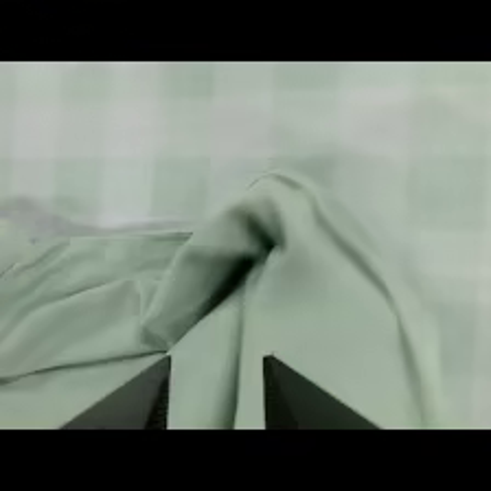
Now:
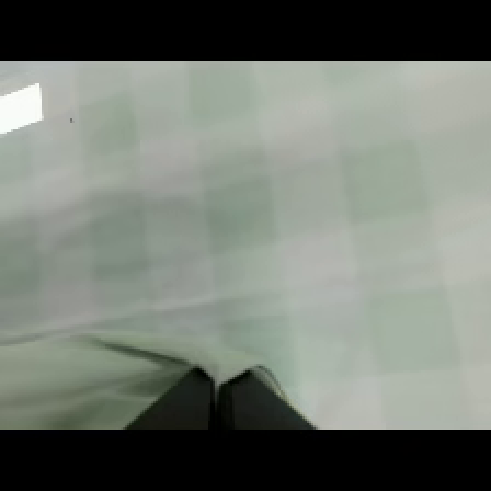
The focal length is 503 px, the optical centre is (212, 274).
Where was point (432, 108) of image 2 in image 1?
out of view
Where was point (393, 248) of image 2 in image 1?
out of view
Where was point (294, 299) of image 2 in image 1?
[485, 294]
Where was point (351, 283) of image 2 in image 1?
out of view
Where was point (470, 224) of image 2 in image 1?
out of view
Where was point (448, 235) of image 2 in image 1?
out of view
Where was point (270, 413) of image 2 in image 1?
on the gripper
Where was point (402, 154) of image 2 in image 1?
out of view
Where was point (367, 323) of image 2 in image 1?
out of view
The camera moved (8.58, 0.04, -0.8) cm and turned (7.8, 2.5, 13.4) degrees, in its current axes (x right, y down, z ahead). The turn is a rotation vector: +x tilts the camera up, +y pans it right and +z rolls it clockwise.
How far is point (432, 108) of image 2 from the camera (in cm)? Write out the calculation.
Same point in image 1: out of view, so can't triangulate
Depth by eye ≈ 25.7 cm
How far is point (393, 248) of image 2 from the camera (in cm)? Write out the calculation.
Same point in image 1: out of view, so can't triangulate
Depth by eye ≈ 25.5 cm
